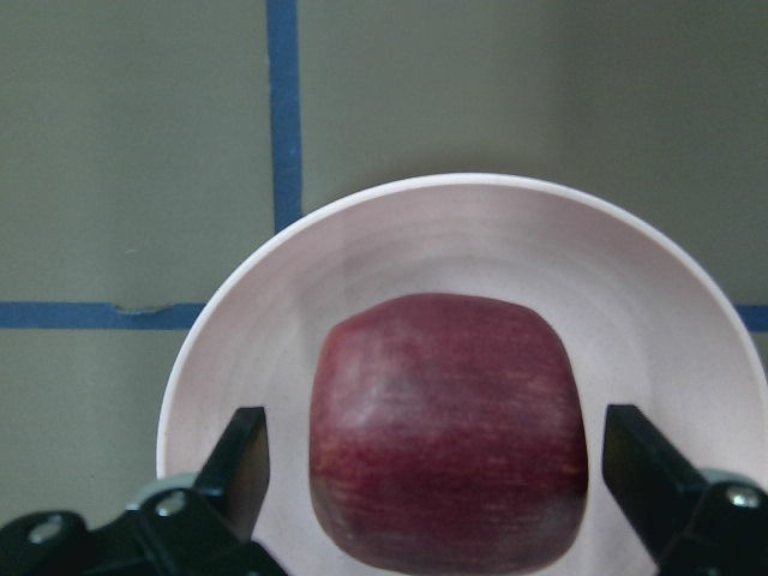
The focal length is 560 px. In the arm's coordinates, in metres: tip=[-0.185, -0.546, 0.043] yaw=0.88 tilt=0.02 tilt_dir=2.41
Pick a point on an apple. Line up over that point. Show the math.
Apple: at (451, 432)
Going straight down, the gripper lands at: (434, 422)
Offset right in the picture: about 0.002 m
Offset up in the picture: about 0.015 m
Picture right, in the arm's axes = (cos(yaw), sin(yaw)) = (cos(0.88), sin(0.88)) = (0.637, 0.771)
Picture up, in the arm's axes = (-sin(yaw), cos(yaw)) = (-0.771, 0.637)
Move = offset right * picture right + offset up * picture up = 0.002 * (0.637, 0.771) + 0.015 * (-0.771, 0.637) = (-0.010, 0.011) m
Target = tip + move = (-0.185, -0.546) + (-0.010, 0.011) = (-0.195, -0.535) m
Length of the move = sqrt((-0.010)^2 + 0.011^2) = 0.015 m
Lined up before the move (within 0.02 m)? 0.015 < 0.02, so yes
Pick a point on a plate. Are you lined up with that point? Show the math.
Plate: at (480, 229)
Going straight down, the gripper lands at: (434, 422)
Offset right in the picture: about 0.016 m
Offset up in the picture: about 0.052 m
Picture right, in the arm's axes = (cos(yaw), sin(yaw)) = (cos(0.88), sin(0.88)) = (0.637, 0.771)
Picture up, in the arm's axes = (-sin(yaw), cos(yaw)) = (-0.771, 0.637)
Move = offset right * picture right + offset up * picture up = 0.016 * (0.637, 0.771) + 0.052 * (-0.771, 0.637) = (-0.030, 0.045) m
Target = tip + move = (-0.185, -0.546) + (-0.030, 0.045) = (-0.215, -0.501) m
Length of the move = sqrt((-0.030)^2 + 0.045^2) = 0.054 m
Lined up (within 0.02 m)? 0.054 >= 0.02, so no
